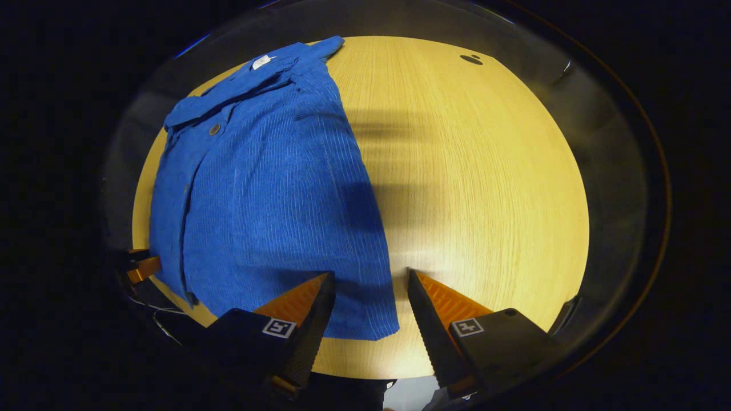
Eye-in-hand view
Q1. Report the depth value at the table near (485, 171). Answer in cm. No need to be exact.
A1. 15 cm.

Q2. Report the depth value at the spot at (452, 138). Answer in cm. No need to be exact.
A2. 16 cm.

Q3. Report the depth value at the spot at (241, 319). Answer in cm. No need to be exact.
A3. 6 cm.

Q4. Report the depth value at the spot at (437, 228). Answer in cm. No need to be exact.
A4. 14 cm.

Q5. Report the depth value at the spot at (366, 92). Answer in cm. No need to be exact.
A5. 18 cm.

